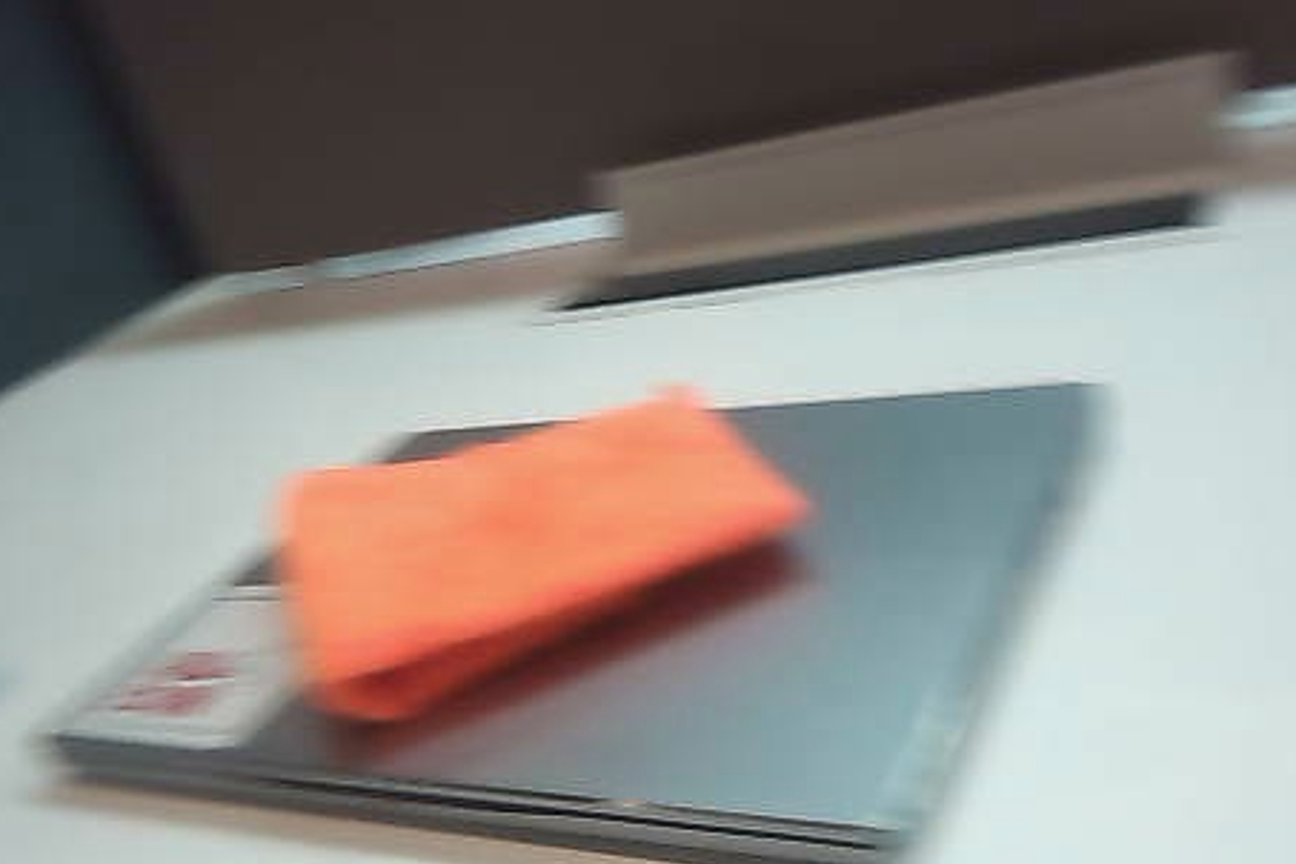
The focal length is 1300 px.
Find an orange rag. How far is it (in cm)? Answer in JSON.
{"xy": [430, 570], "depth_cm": 42.8}
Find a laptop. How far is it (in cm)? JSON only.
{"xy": [773, 713], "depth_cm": 34.6}
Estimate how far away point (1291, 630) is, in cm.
34.2
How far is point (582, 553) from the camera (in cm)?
40.3
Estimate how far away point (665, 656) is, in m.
0.385
